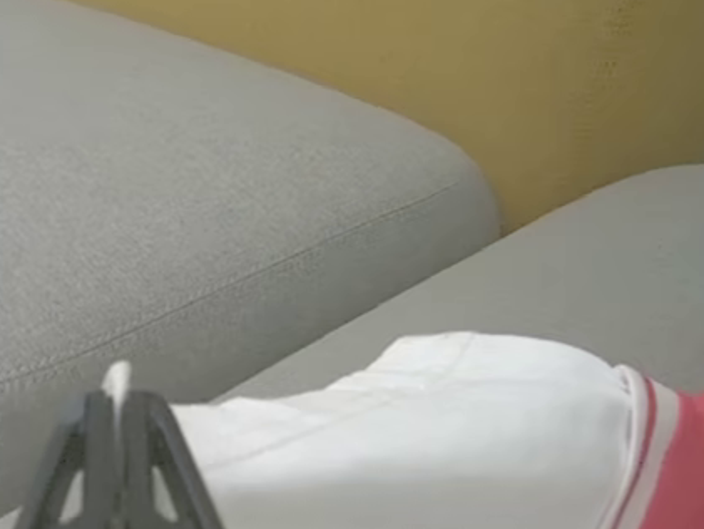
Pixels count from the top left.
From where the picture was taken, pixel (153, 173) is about 22 inches away.
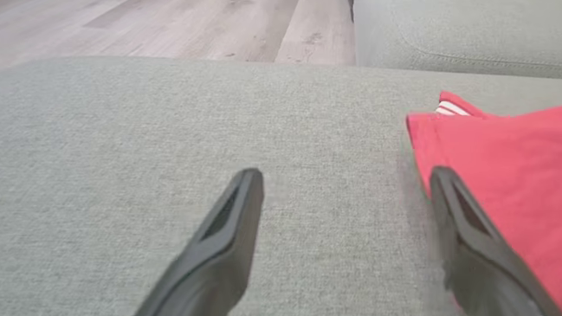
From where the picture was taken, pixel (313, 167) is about 10 inches away.
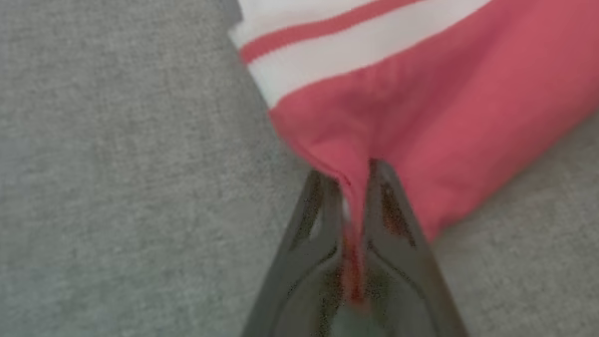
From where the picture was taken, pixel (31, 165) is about 4 inches away.
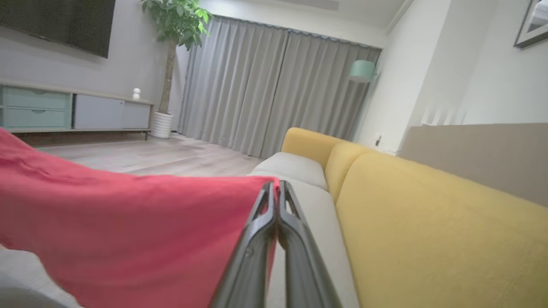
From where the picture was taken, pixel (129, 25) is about 91 inches away.
